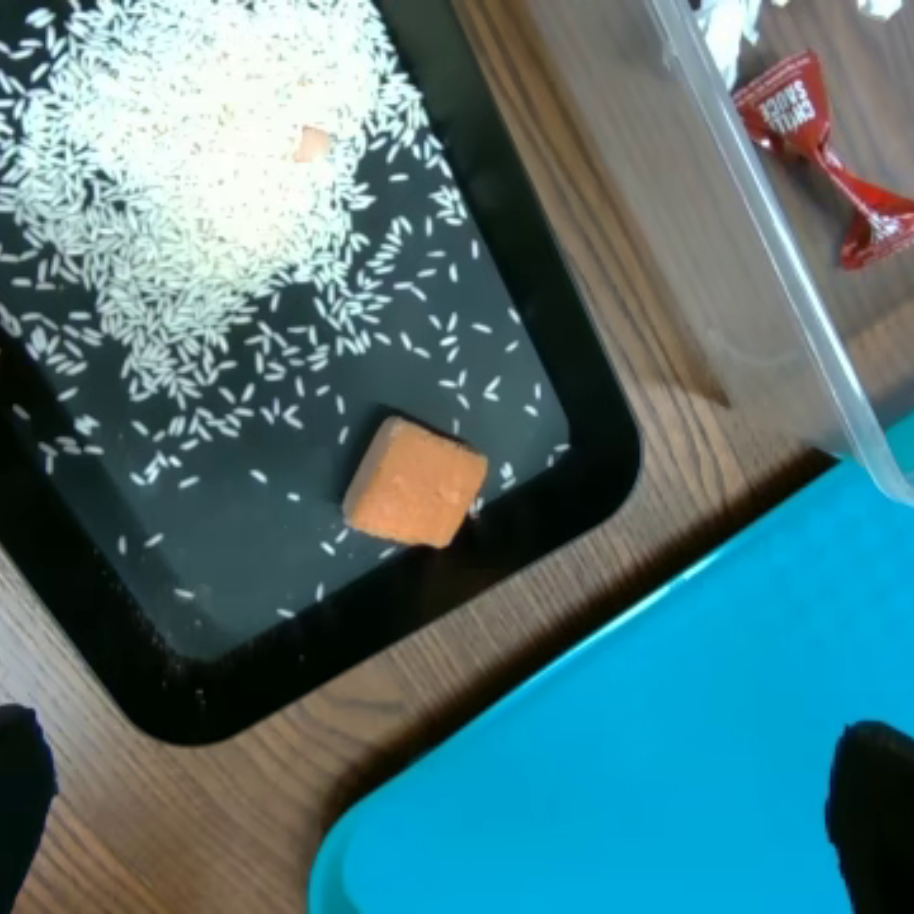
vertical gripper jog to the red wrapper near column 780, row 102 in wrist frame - up by 2 inches
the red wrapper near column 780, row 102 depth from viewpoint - 11 inches
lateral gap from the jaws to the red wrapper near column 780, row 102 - right by 5 inches
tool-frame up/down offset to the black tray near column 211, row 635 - down by 4 inches
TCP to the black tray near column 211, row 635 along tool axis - 6 inches
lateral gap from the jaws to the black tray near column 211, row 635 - left by 3 inches
